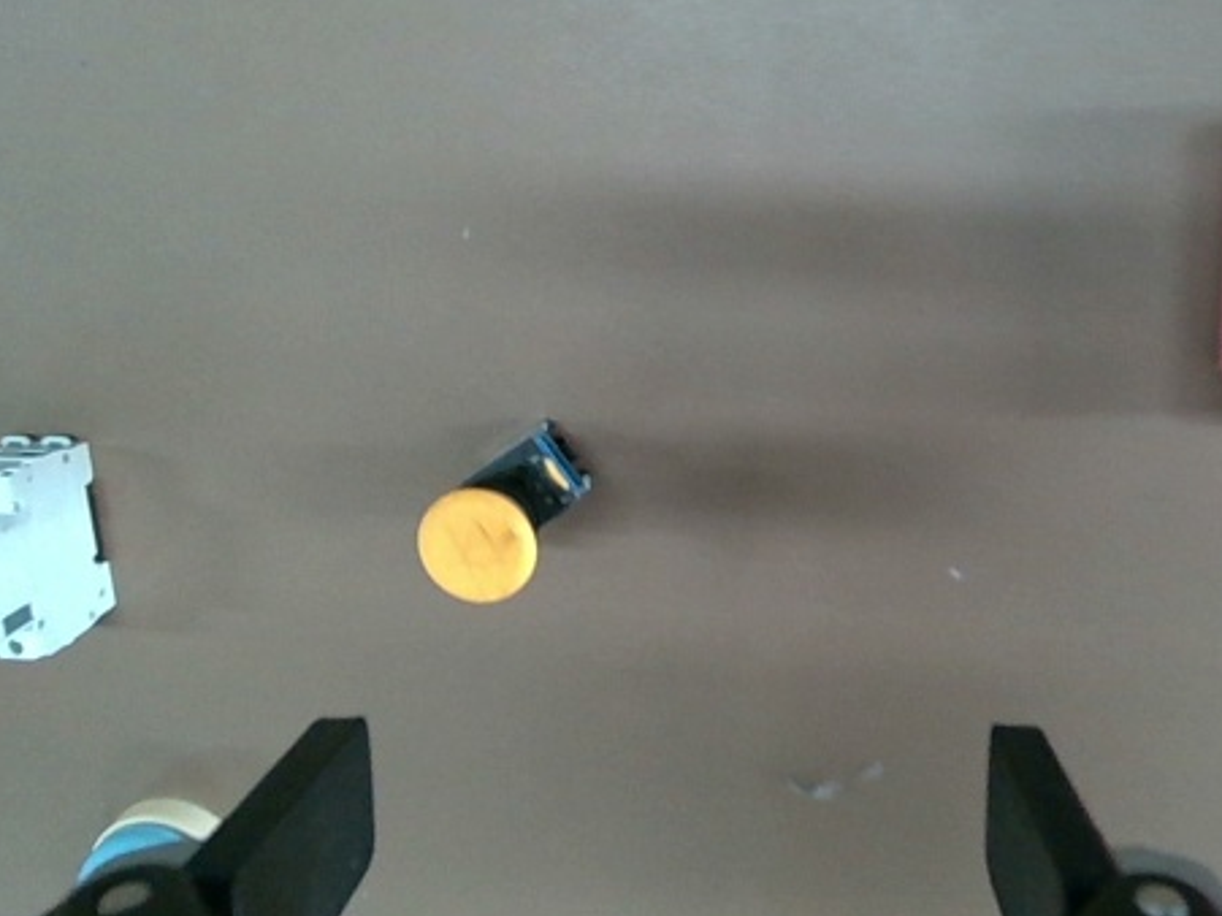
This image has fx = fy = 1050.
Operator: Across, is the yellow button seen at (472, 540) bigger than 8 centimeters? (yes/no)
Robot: no
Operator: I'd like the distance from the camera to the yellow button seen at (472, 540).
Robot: around 0.338 meters
